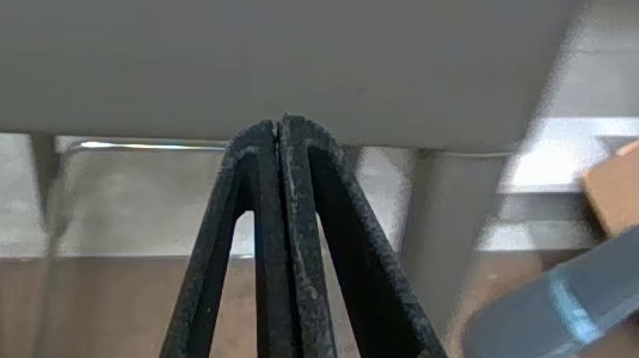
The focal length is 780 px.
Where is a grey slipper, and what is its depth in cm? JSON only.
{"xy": [535, 326], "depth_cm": 91.6}
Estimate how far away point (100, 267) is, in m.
1.047
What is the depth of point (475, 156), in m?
0.430
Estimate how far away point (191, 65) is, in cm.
37.5
